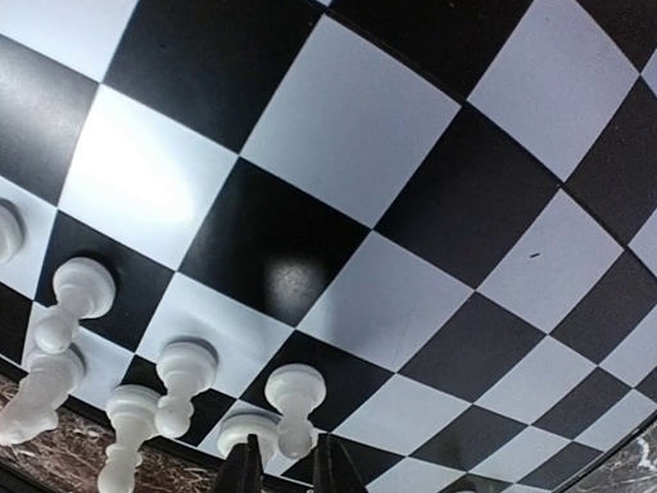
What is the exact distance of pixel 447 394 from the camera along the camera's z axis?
0.12m

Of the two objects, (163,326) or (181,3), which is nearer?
(181,3)

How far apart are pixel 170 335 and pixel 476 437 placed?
10.5 centimetres

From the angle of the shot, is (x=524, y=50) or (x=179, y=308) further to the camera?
(x=179, y=308)

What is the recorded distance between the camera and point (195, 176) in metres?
0.09

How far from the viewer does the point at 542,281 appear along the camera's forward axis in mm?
103

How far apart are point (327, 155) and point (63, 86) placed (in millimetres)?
56

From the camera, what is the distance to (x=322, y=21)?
7.1cm

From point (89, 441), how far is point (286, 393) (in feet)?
0.37

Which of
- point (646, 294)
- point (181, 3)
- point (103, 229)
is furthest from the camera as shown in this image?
point (646, 294)

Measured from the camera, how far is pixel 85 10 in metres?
0.07

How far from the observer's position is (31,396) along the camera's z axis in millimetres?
91

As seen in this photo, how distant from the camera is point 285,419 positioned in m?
0.10

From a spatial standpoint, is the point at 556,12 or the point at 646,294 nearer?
the point at 556,12

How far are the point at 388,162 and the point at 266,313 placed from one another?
4.5 cm

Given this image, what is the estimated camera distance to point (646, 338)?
119 millimetres

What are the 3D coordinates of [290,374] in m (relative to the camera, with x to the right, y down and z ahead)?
(-0.009, 0.032, 0.108)

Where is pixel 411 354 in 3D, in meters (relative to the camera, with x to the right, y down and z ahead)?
(0.022, 0.028, 0.112)

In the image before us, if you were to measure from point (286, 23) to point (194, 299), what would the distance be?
6.4 cm

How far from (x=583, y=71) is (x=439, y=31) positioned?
0.109 feet

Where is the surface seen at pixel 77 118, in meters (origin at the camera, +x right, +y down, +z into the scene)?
(-0.050, -0.026, 0.076)

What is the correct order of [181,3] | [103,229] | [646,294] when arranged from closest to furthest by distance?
[181,3]
[103,229]
[646,294]

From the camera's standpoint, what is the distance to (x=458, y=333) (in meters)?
0.11
